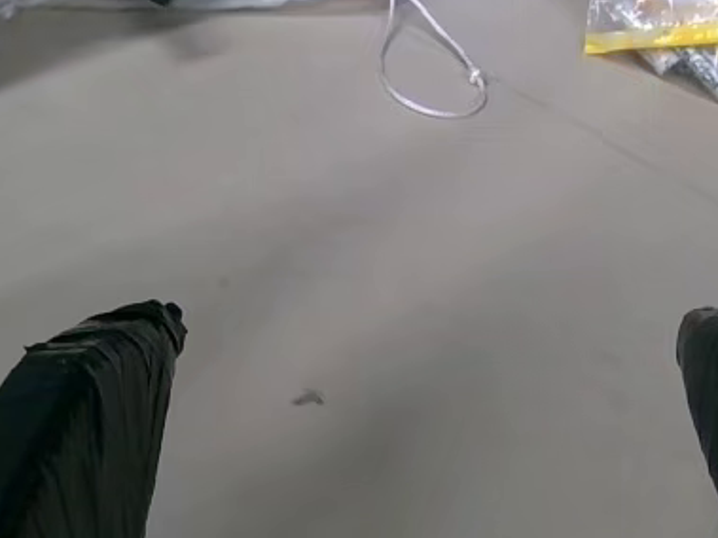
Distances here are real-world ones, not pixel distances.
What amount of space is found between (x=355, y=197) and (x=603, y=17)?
0.705 feet

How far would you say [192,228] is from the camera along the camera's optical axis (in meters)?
0.257

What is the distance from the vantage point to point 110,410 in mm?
76

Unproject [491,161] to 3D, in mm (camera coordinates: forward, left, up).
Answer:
(321, -57, 46)

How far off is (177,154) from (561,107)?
190mm

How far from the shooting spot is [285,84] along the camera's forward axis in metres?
0.337

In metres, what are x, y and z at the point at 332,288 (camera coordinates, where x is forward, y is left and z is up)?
(0.247, 0.009, -0.007)

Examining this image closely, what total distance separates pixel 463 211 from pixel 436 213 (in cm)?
1.1

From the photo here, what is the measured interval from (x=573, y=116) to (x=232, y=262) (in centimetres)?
19.8

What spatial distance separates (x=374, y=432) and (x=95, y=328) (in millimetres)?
130

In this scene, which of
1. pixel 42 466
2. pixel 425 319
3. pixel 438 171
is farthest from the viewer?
pixel 438 171

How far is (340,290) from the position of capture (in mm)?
246

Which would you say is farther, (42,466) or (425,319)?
(425,319)

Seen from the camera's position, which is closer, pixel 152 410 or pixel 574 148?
pixel 152 410

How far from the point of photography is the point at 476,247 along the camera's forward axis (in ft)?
0.905

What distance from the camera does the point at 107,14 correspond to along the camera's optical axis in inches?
14.04

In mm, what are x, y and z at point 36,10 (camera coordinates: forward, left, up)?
(349, 151, 122)

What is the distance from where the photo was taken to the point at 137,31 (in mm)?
351

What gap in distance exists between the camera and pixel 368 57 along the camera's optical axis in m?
0.367

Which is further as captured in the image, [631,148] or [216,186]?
[631,148]

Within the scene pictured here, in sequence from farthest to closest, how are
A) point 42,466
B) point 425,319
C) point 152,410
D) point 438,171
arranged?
point 438,171
point 425,319
point 152,410
point 42,466

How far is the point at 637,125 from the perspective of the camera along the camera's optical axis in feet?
1.206

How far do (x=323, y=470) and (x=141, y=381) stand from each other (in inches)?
4.55
